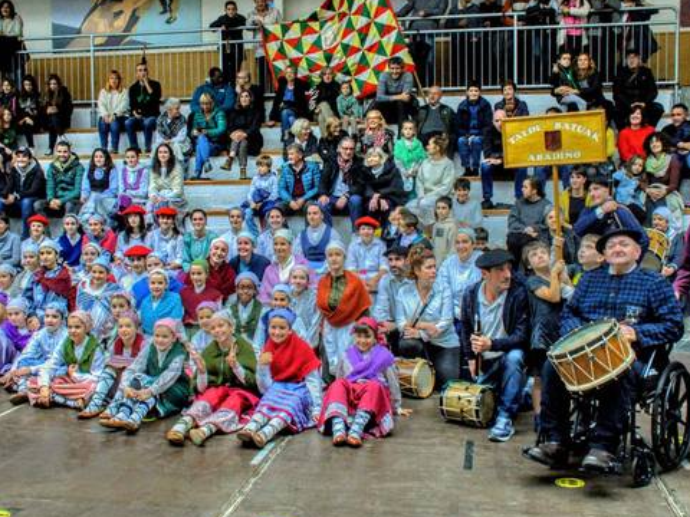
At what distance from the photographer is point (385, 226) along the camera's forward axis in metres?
11.4

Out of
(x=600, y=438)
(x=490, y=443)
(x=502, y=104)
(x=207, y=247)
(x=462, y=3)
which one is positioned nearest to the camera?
(x=600, y=438)

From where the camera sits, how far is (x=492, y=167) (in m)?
12.4

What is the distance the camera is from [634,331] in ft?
18.4

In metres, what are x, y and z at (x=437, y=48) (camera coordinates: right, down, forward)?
(1.66, -3.77, 16.61)

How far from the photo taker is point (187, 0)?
1836 centimetres

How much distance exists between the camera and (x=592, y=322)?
5672mm

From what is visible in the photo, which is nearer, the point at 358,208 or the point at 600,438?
the point at 600,438

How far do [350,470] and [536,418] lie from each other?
1.28 meters

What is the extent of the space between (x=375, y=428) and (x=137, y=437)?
1.83m

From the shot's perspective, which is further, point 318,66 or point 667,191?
point 318,66

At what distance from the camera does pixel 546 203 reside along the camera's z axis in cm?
1087

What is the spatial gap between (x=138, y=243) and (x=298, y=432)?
5.25m

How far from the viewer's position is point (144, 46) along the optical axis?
712 inches

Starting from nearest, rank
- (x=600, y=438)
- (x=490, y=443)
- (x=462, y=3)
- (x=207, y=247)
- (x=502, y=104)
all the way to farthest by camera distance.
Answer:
(x=600, y=438) < (x=490, y=443) < (x=207, y=247) < (x=502, y=104) < (x=462, y=3)

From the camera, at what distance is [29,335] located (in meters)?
9.34

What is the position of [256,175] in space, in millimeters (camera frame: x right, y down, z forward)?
(-1194, -1116, 12535)

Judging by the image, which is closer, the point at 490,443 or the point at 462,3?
the point at 490,443

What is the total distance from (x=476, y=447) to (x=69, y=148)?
900 cm

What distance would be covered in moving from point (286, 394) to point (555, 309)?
2.18m

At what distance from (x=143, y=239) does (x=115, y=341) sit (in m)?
3.84

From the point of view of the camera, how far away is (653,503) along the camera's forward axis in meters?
5.40

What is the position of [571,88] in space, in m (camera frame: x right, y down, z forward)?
(3.28, -2.46, 13.44)
